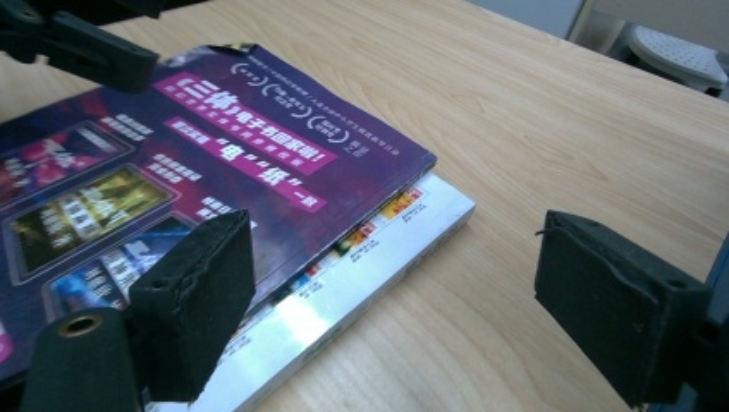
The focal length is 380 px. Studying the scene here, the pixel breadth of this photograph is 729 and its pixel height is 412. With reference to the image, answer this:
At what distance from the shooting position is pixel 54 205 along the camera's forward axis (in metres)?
0.176

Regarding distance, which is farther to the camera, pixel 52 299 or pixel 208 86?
pixel 208 86

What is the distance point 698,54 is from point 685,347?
2114 mm

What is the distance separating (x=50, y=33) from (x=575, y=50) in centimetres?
42.5

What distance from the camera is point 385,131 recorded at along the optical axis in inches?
8.94

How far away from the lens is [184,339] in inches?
2.49

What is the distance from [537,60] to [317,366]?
34.5cm

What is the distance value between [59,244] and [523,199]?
243 millimetres

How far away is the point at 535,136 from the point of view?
276 millimetres

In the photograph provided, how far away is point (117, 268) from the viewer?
15.5 centimetres

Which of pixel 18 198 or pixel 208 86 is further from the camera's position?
pixel 208 86

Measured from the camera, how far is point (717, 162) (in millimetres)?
269

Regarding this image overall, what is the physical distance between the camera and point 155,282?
0.063 metres

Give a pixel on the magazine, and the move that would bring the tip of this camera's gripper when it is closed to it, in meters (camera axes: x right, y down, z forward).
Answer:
(214, 146), offset (-0.093, -0.040, 0.097)

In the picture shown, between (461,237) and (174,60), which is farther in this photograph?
(174,60)

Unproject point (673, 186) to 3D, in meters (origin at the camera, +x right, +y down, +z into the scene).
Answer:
(0.209, -0.013, 0.249)

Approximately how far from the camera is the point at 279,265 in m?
0.161

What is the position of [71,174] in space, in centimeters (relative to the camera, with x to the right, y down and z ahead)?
(-14.9, -1.6, 18.9)
